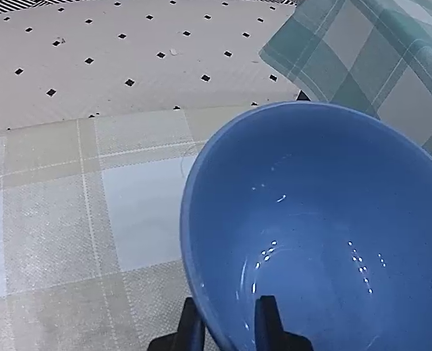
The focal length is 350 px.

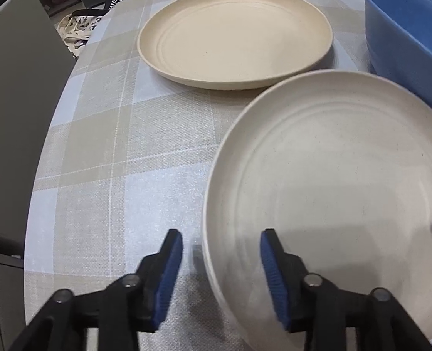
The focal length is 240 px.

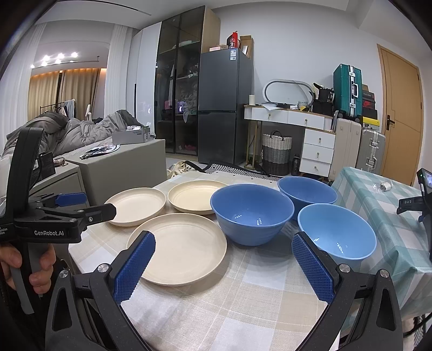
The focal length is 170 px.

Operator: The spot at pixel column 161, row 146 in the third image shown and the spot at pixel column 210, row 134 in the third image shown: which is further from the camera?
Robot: spot at pixel column 210, row 134 in the third image shown
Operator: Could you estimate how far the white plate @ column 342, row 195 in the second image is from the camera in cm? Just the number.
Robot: 13.6
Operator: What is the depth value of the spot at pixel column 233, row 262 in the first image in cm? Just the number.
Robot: 17.7
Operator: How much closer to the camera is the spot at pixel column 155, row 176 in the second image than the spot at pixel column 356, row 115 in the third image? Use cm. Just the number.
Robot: 102.0
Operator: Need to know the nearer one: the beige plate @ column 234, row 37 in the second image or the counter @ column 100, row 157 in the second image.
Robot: counter
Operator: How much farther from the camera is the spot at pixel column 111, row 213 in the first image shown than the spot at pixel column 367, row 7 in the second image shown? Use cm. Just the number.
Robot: 9.7
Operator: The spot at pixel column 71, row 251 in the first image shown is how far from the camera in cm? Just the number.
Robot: 19.8
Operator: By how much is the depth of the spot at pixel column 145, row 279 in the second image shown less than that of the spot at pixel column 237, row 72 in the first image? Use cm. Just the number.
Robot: 86.4
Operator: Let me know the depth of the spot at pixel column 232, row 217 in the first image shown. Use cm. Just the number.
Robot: 17.4
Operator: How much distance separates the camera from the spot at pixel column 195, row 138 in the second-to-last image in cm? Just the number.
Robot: 17.6
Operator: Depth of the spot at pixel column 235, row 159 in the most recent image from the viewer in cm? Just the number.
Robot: 194.0
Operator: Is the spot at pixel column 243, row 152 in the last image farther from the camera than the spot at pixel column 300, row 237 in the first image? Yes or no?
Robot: yes
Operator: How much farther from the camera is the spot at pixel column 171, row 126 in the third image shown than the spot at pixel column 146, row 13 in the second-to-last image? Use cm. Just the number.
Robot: 198.0
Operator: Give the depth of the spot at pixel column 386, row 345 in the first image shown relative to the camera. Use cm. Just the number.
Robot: 16.0
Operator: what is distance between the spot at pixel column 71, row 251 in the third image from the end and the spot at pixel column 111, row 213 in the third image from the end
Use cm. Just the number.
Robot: 3.6
